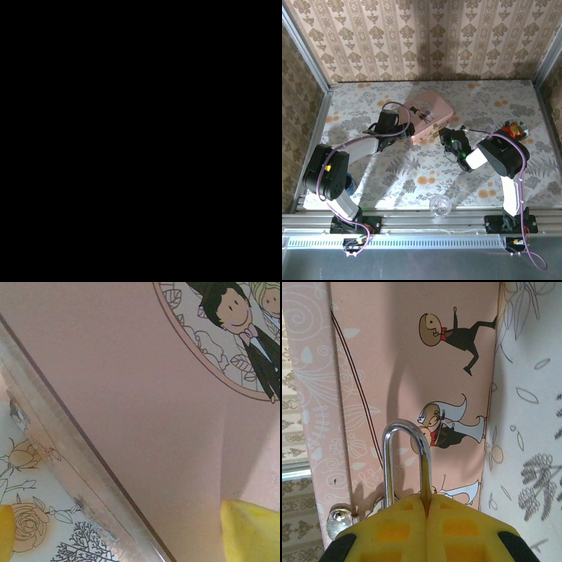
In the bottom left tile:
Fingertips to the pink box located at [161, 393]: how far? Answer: 0.047 metres
